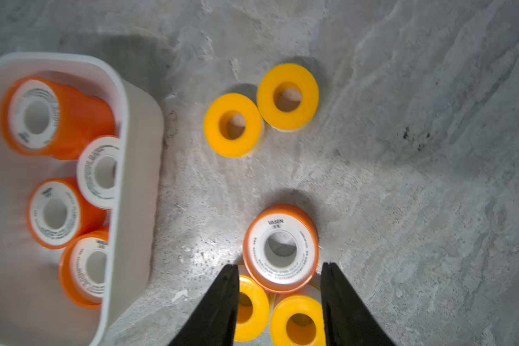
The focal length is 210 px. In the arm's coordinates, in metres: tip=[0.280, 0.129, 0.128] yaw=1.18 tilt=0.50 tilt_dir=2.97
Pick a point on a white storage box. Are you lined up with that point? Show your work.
White storage box: pixel (20, 309)
Spot straight below the gripper: (289, 217)
Error right in the picture ≈ -0.276 m
Error up in the picture ≈ -0.099 m
Picture right, in the arm's axes = (cos(yaw), sin(yaw)) = (cos(1.18), sin(1.18)) = (0.381, 0.925)
Picture up, in the arm's axes = (-sin(yaw), cos(yaw)) = (-0.925, 0.381)
Move = error right × picture right + error up × picture up = -0.276 × (0.381, 0.925) + (-0.099) × (-0.925, 0.381) = (-0.014, -0.293) m
Target = tip + move = (0.280, 0.129) + (-0.014, -0.293) = (0.266, -0.164) m
Length of the move = √((-0.014)² + (-0.293)²) = 0.293 m
Lined up (within 0.02 m)? 0.293 ≥ 0.02, so no
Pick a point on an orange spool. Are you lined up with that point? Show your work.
Orange spool: pixel (52, 118)
Spot straight below the gripper: (289, 217)
Error right in the picture ≈ -0.223 m
Error up in the picture ≈ 0.081 m
Picture right, in the arm's axes = (cos(yaw), sin(yaw)) = (cos(1.18), sin(1.18)) = (0.381, 0.925)
Picture up, in the arm's axes = (-sin(yaw), cos(yaw)) = (-0.925, 0.381)
Move = error right × picture right + error up × picture up = -0.223 × (0.381, 0.925) + 0.081 × (-0.925, 0.381) = (-0.160, -0.175) m
Target = tip + move = (0.280, 0.129) + (-0.160, -0.175) = (0.120, -0.046) m
Length of the move = √((-0.160)² + (-0.175)²) = 0.237 m
Lined up (within 0.02 m)? 0.237 ≥ 0.02, so no
